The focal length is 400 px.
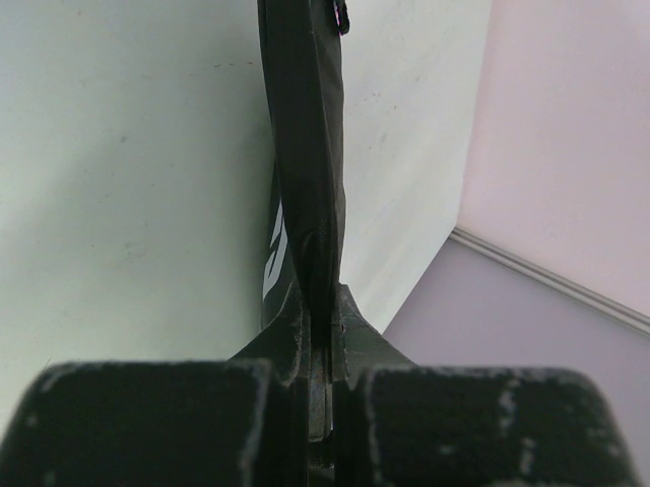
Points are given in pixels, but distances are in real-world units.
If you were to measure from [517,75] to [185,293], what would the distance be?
58.7 centimetres

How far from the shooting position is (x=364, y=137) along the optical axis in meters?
0.423

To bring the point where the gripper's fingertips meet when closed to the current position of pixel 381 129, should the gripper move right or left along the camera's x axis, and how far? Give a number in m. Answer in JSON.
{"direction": "right", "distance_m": 0.061}

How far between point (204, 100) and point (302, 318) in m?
0.186

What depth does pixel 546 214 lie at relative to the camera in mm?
806

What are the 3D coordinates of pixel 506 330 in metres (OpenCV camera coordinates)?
(0.416, 0.210, 0.924)

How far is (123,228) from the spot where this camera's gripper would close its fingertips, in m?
0.153

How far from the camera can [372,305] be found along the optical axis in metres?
0.733

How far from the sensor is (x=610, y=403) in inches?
31.95

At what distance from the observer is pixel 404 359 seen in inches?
3.19

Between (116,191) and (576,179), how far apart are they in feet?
2.414

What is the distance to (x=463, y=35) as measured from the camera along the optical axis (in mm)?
516

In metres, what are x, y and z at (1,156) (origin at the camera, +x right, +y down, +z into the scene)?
(-0.145, -0.037, 0.174)

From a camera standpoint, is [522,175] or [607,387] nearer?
[522,175]

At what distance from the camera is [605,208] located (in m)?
0.705

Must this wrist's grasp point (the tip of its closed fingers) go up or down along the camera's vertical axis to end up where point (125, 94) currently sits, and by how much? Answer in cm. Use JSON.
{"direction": "up", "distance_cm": 9.3}

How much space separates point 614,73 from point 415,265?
47.7cm

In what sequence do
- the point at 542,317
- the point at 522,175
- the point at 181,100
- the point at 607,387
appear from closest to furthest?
1. the point at 181,100
2. the point at 522,175
3. the point at 607,387
4. the point at 542,317

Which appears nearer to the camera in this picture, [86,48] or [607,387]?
[86,48]

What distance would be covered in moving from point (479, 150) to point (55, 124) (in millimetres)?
744

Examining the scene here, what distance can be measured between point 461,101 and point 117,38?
54.9cm

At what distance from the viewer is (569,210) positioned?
76.3cm

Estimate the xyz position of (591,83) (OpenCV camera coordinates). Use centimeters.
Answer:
(37.1, -22.2, 55.6)

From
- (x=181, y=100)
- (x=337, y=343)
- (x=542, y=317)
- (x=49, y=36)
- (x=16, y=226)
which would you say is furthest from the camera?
(x=542, y=317)

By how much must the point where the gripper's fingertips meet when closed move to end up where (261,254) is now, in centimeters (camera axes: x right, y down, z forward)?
(-6.1, -0.6, 21.8)

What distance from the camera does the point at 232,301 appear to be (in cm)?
36.3

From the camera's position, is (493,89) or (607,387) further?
(607,387)
